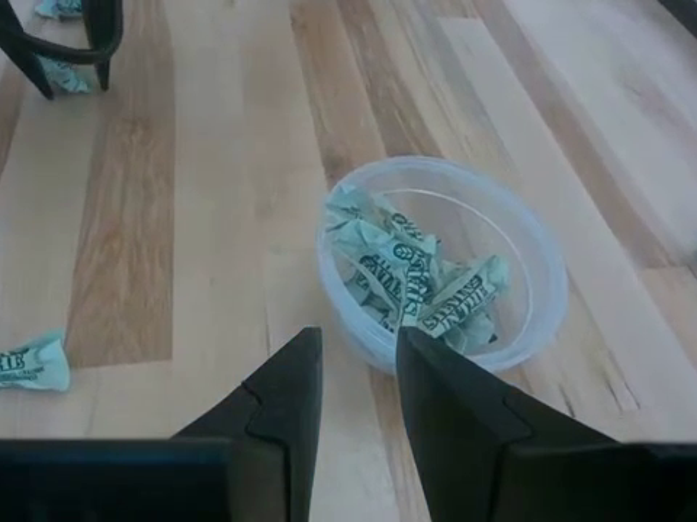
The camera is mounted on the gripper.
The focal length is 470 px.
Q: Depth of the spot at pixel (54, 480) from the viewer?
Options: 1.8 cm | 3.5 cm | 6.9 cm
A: 3.5 cm
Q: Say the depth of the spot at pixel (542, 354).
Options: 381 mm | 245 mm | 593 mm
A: 245 mm
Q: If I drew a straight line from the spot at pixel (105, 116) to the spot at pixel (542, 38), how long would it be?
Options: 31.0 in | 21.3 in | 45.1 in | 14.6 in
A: 14.6 in
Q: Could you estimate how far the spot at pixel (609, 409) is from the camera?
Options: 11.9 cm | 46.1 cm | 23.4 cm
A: 23.4 cm
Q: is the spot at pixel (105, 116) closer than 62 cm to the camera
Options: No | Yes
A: Yes
